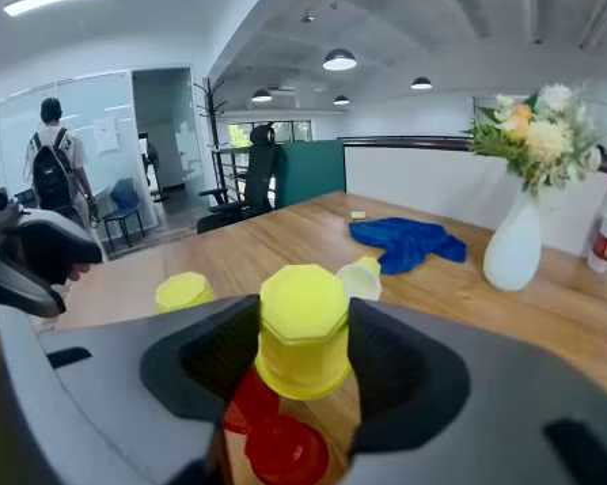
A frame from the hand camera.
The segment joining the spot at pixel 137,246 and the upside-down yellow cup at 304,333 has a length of 2.84 m.
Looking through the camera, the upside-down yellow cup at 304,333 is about 0.10 m away.
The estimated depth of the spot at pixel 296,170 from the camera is 1.18 m.
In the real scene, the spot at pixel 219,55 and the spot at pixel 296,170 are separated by 1.94 m, point to point.
